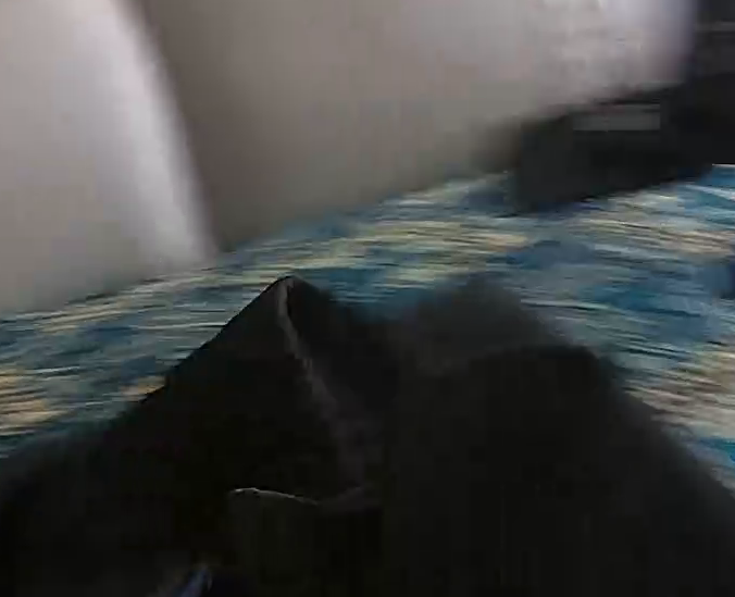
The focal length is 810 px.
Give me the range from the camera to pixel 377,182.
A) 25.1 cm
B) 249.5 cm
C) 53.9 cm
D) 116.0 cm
C) 53.9 cm
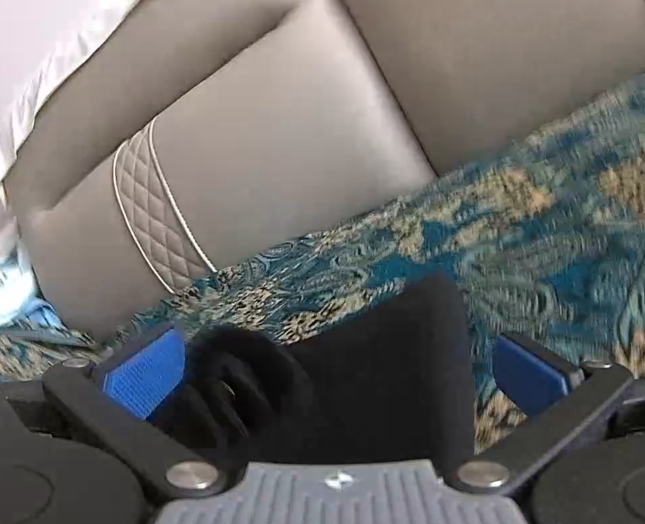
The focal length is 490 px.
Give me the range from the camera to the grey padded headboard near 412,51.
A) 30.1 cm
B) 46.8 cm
B) 46.8 cm
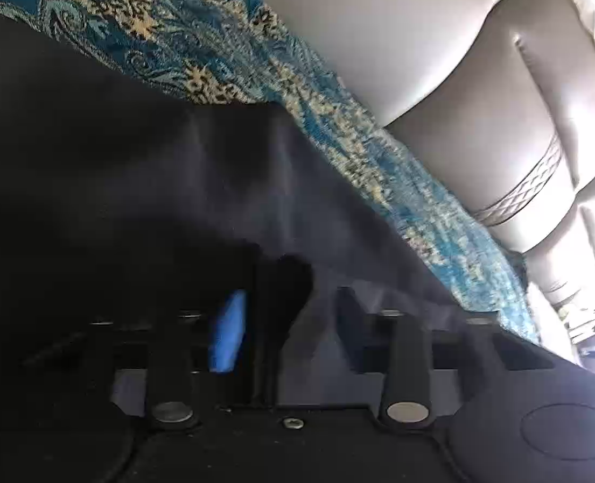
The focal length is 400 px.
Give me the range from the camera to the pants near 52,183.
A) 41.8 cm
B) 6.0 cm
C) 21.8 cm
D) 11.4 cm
D) 11.4 cm
